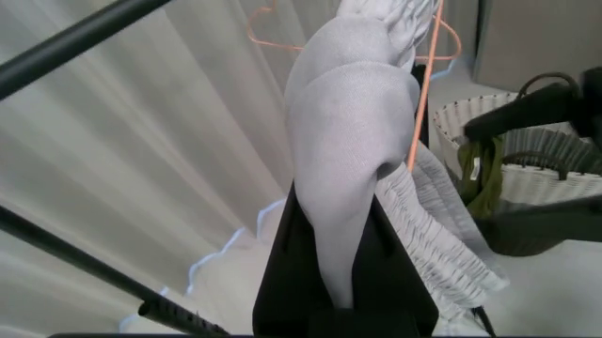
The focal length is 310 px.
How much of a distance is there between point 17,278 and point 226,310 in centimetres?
72.6

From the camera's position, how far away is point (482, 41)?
4.969ft

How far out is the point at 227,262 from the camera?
4.690 feet

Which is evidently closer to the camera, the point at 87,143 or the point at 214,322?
the point at 87,143

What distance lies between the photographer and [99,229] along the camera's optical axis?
1069 mm

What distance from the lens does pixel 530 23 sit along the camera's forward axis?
4.324 ft

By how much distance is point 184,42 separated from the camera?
96.5cm

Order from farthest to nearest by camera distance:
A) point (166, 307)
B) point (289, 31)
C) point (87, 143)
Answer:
point (289, 31) > point (87, 143) > point (166, 307)

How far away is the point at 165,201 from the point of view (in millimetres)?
1204

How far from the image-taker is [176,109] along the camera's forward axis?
1058mm

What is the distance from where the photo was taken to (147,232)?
122.8cm

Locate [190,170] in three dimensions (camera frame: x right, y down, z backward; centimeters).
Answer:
(-42.0, -0.1, -118.7)

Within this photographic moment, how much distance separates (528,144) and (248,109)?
1019mm

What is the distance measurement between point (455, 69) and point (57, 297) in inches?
88.58

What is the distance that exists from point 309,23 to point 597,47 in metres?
1.156

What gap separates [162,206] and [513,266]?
4.306 feet

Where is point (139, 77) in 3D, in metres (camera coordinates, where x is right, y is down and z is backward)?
(-0.494, -0.290, -0.943)

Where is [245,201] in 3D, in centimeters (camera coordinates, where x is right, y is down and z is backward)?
(-24.5, 14.4, -142.5)

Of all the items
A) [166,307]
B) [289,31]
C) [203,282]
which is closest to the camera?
[166,307]

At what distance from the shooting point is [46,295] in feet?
3.602

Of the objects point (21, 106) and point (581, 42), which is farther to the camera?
point (581, 42)

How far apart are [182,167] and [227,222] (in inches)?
15.20

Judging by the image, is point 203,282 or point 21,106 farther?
point 203,282
